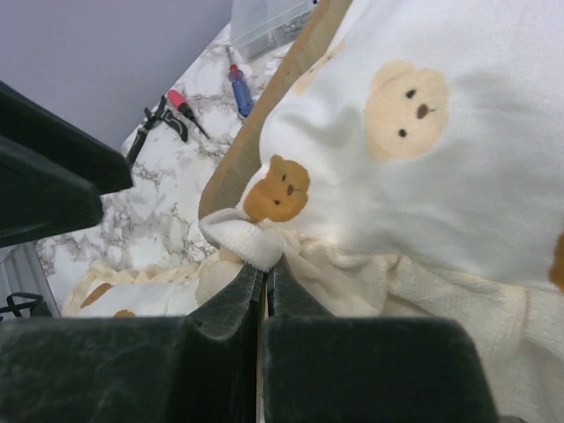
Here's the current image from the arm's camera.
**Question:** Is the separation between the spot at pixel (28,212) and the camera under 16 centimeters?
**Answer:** Yes

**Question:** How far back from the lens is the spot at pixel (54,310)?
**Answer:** Approx. 48.6 centimeters

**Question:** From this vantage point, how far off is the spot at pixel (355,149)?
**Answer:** Approx. 14.8 centimeters

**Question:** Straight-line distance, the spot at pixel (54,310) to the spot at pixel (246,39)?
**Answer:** Approx. 48.7 centimeters

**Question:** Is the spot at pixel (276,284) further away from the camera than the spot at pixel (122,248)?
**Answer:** No

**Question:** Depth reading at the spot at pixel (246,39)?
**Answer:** Approx. 52.3 centimeters

